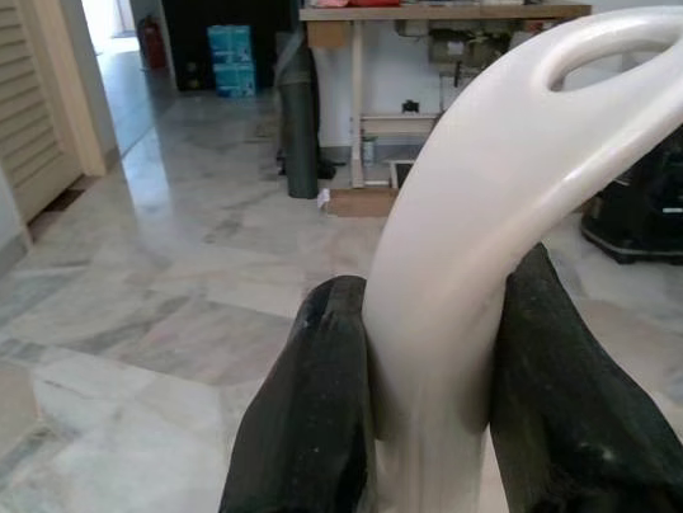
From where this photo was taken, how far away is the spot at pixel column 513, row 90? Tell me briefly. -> Depth: 2.6 in.
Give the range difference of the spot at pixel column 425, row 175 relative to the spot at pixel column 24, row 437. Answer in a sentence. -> My estimate is -40.2 in.
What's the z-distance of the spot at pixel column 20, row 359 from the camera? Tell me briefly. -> Estimated at 51.1 in.
